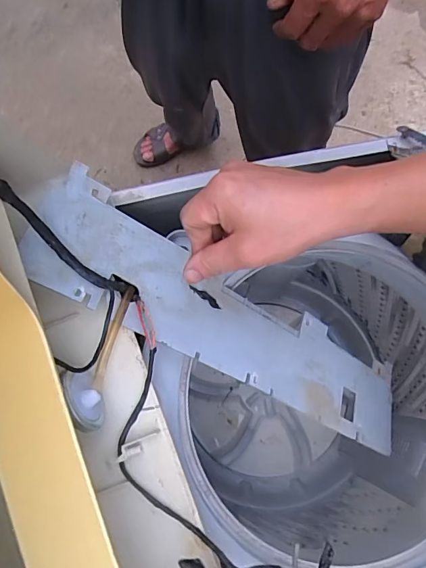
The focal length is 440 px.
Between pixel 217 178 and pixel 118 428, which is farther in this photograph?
pixel 118 428

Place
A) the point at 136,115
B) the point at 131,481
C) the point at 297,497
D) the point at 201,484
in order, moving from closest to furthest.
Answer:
1. the point at 131,481
2. the point at 201,484
3. the point at 297,497
4. the point at 136,115

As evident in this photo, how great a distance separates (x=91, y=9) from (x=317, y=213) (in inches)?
64.08

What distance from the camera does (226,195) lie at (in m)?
0.305

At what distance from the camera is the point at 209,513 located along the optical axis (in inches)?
17.35

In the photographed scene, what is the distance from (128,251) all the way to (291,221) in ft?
0.589

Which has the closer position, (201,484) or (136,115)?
(201,484)

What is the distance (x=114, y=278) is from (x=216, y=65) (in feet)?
1.171

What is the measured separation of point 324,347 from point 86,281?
30.2 cm

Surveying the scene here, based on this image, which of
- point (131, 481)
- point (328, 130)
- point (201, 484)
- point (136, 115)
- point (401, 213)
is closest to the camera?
point (401, 213)

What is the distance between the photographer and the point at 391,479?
67.8cm

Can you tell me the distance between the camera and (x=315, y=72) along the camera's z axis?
53.2 centimetres

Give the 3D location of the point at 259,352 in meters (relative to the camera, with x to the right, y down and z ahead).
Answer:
(0.050, 0.074, 0.474)

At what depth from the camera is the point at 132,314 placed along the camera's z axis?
405 millimetres

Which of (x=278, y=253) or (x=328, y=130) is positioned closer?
(x=278, y=253)

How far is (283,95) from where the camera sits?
591 mm

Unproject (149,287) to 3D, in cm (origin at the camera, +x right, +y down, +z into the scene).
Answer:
(-6.1, 0.4, 42.2)

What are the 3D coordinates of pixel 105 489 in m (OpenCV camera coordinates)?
(-0.093, 0.178, 0.383)

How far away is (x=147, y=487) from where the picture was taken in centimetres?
38.6

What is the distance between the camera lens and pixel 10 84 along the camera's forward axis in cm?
143.0

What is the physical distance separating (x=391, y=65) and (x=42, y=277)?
1521 mm

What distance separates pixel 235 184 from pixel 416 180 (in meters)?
0.124

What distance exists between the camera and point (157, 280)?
1.403ft
